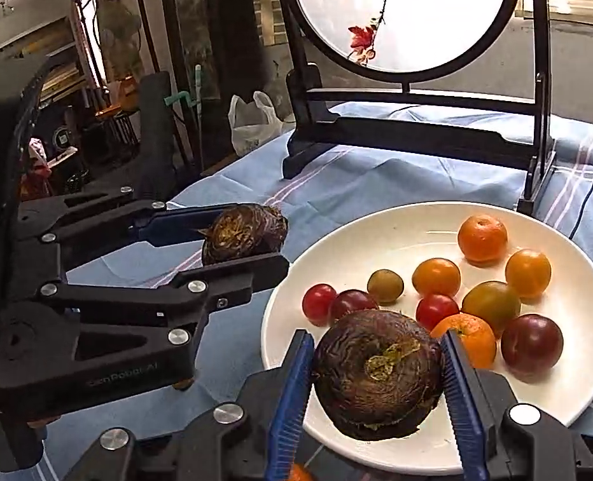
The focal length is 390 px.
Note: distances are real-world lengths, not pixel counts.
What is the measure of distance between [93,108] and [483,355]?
4779 millimetres

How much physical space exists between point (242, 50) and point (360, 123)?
4.086 feet

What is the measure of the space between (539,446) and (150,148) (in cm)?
226.2

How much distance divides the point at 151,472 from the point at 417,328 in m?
0.085

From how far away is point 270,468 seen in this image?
69mm

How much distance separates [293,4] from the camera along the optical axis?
17.91 inches

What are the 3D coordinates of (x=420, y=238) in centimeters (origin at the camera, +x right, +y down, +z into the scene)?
(11.5, -0.2, 35.1)

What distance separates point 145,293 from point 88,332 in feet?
0.093

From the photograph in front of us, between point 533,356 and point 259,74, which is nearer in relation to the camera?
point 533,356

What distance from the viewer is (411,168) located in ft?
1.603

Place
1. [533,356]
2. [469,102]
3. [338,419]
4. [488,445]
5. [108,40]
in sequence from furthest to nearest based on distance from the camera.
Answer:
[108,40] > [469,102] > [533,356] > [338,419] > [488,445]

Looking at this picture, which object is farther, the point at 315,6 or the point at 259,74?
the point at 259,74

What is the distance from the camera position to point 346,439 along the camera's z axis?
20.1 cm

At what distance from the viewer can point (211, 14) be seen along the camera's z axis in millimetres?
1423

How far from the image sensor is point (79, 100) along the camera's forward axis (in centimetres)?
398.9

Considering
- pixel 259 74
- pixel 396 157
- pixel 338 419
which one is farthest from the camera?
pixel 259 74

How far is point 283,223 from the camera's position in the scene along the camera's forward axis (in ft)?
0.624

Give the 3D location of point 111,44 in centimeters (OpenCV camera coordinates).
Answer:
(-123.9, -120.4, 206.8)

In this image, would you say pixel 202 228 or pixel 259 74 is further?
pixel 259 74

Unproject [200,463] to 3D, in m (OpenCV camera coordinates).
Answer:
(-0.020, 0.042, 0.065)

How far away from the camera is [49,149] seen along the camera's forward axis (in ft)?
11.906

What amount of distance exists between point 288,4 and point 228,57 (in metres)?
1.156

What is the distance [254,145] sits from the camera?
135.8 cm
